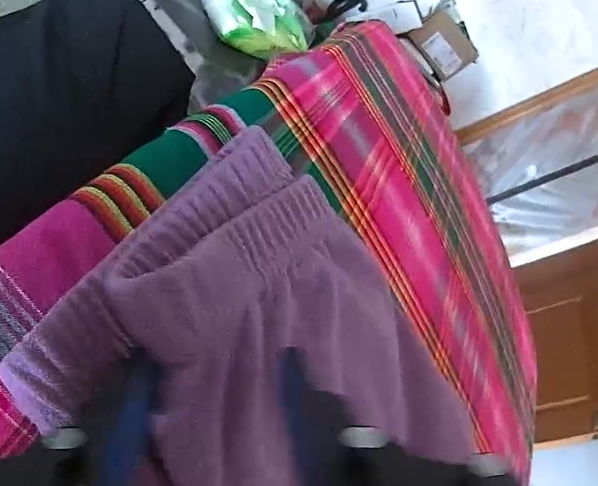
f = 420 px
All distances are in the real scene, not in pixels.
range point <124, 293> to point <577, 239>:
85.3 inches
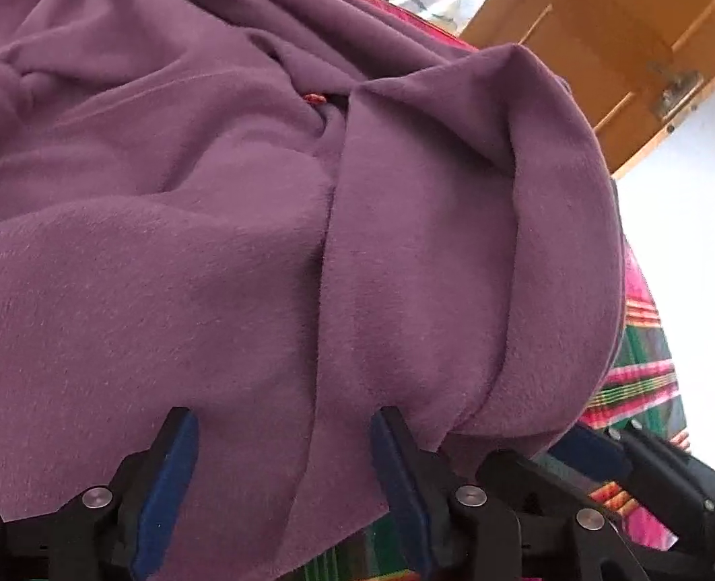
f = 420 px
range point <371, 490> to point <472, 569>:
2.5 inches
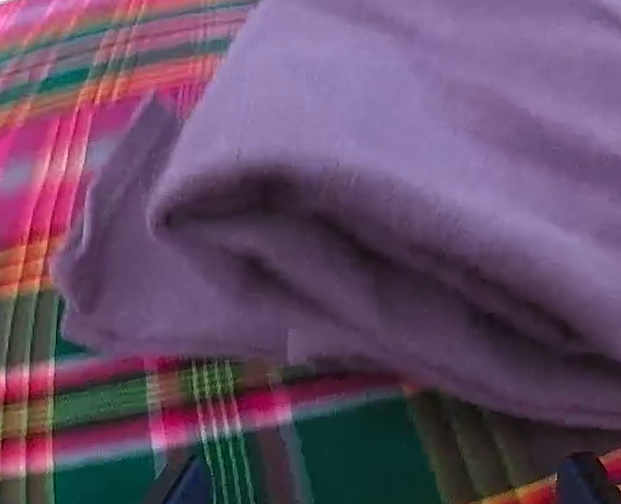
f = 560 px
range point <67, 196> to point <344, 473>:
6.7 inches
